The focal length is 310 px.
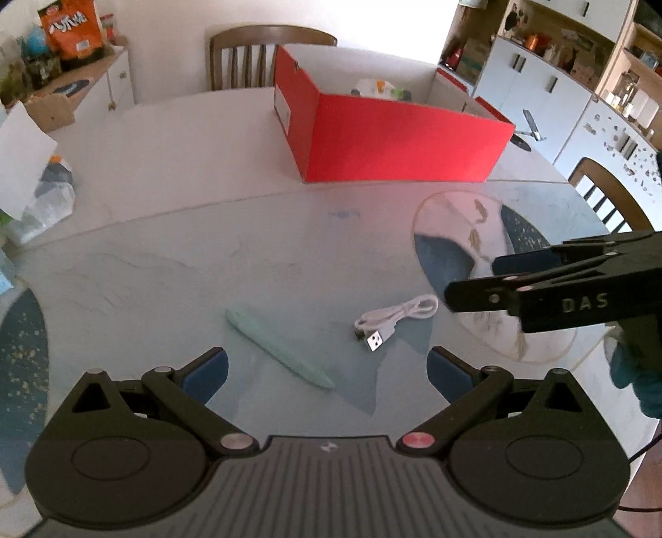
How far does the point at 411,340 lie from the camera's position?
0.787 feet

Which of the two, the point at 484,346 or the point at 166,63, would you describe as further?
the point at 166,63

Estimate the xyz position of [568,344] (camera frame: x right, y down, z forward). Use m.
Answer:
(0.270, 0.075, 0.262)

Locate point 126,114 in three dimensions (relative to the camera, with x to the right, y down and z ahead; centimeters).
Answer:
(-32.8, -26.8, 38.8)

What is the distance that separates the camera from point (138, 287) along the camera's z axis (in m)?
0.23

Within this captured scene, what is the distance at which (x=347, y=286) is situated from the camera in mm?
262

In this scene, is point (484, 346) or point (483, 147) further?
point (483, 147)

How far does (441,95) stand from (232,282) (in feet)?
1.50

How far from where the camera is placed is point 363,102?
25.7cm

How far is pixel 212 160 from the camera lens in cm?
33.5

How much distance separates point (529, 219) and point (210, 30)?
1096 mm

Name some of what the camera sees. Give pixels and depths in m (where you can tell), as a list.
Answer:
- pale green pen (279, 350): 0.216 m
- red open box (393, 141): 0.307 m
- coiled white USB cable (393, 321)

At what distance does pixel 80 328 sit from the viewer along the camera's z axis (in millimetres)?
196

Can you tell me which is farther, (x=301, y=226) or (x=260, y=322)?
(x=301, y=226)

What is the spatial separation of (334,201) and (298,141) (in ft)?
0.27

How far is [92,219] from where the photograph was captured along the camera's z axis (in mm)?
260

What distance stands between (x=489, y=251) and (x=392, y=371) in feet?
0.65

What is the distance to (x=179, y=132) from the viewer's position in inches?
14.33
